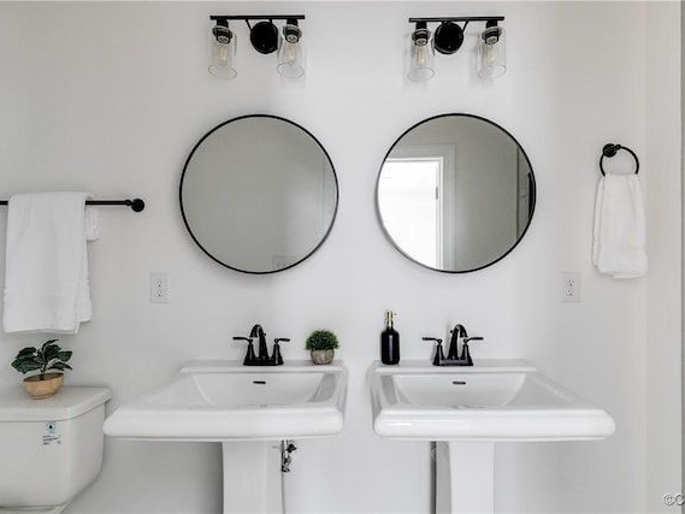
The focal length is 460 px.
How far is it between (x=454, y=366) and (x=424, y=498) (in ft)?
1.72

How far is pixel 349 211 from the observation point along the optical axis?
1708 millimetres

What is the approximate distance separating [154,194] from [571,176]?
1566 mm

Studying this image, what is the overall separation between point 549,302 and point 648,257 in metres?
0.39

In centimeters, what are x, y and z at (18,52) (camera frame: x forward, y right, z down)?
(176, -123, -78)

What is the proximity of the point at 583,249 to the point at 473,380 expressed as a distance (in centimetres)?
65

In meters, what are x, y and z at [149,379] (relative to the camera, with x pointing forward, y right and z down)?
(1.73, -0.72, 0.46)

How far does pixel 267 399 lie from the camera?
158 centimetres

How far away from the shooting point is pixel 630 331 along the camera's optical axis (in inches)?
65.7

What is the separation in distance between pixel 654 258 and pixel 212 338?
65.0 inches

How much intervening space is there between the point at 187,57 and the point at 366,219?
92 cm

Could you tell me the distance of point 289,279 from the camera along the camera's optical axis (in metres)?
1.71

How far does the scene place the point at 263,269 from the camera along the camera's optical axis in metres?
1.69

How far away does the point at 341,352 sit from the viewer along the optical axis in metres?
1.70

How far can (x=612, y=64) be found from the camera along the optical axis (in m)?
1.68

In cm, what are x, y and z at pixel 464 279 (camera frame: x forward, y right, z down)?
(169, 45, 9)

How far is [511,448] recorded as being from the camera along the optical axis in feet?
5.55

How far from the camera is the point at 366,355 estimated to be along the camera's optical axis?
169cm
